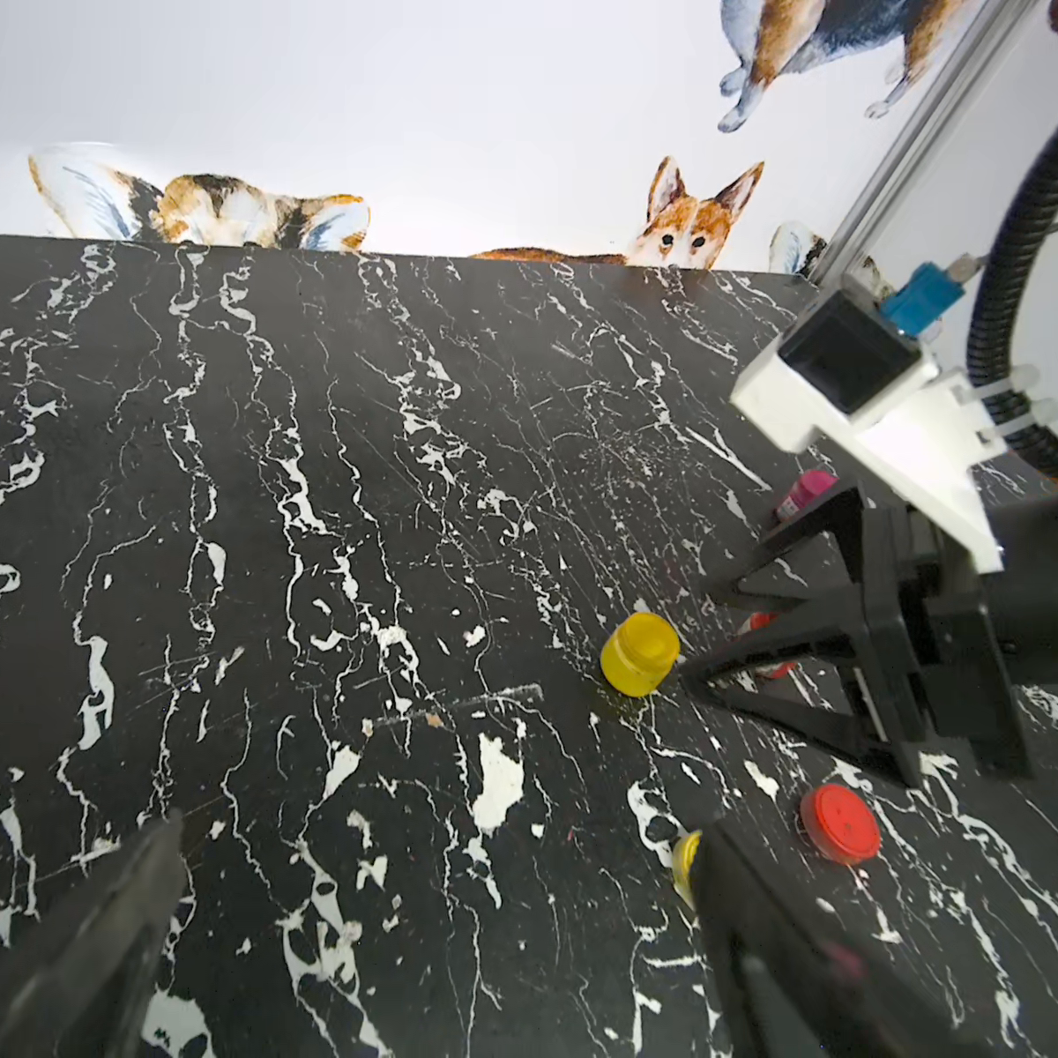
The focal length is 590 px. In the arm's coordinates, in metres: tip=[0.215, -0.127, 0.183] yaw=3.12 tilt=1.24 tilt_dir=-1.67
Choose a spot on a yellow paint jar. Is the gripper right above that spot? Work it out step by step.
Yellow paint jar: at (642, 653)
Where the gripper would land: (336, 1003)
Gap right in the picture ≈ 0.135 m
Gap up in the picture ≈ 0.131 m
Picture right, in the arm's axes = (cos(yaw), sin(yaw)) = (cos(3.12), sin(3.12)) = (-1.000, 0.022)
Picture up, in the arm's axes = (-sin(yaw), cos(yaw)) = (-0.022, -1.000)
Move = gap right × picture right + gap up × picture up = 0.135 × (-1.000, 0.022) + 0.131 × (-0.022, -1.000) = (-0.138, -0.128) m
Goal = tip + move = (0.215, -0.127) + (-0.138, -0.128) = (0.077, -0.255) m
Length of the move = √((-0.138)² + (-0.128)²) = 0.188 m
Lined up (within 0.02 m)? 0.188 ≥ 0.02, so no
